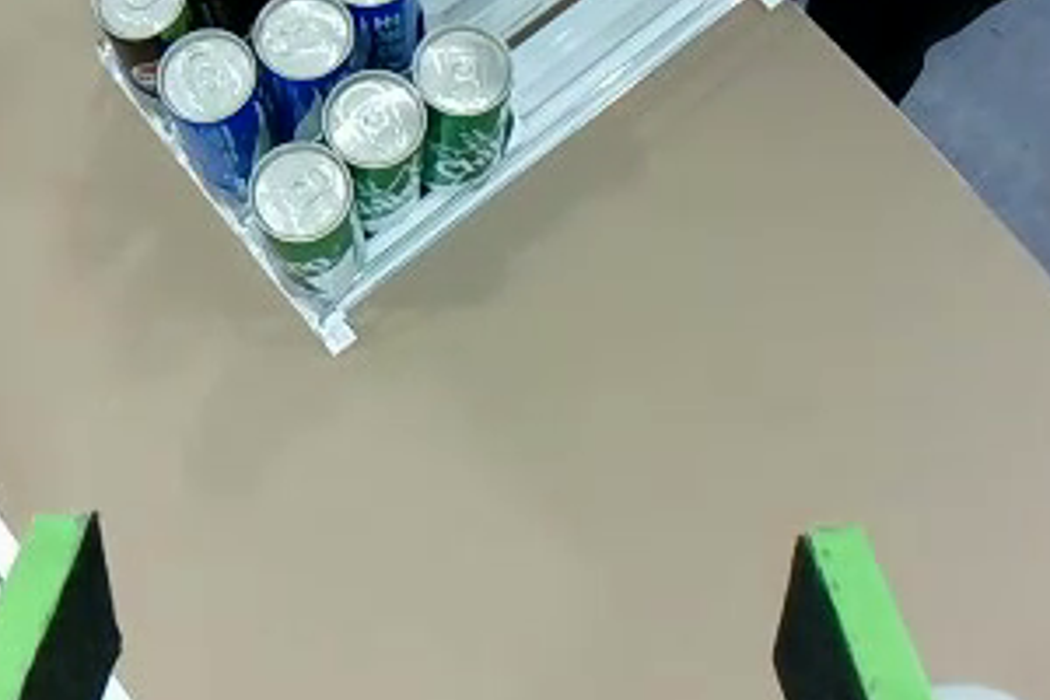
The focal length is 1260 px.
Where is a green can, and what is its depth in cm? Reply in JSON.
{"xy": [299, 190], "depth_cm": 61.7}
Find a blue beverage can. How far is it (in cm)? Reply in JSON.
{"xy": [306, 40], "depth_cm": 64.1}
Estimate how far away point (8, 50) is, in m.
0.796
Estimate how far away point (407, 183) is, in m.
0.690
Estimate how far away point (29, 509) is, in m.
0.705
